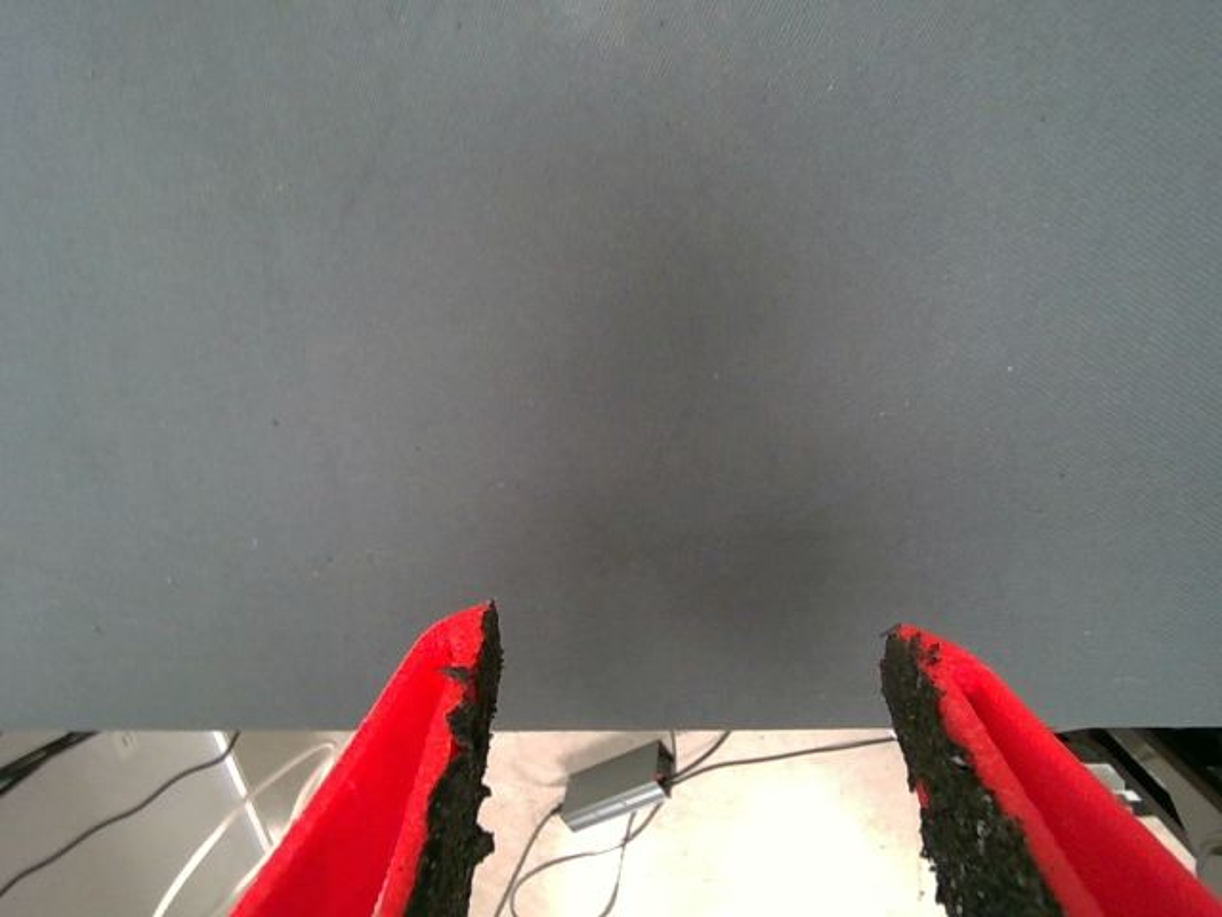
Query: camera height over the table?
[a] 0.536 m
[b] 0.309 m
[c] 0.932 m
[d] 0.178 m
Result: [d]
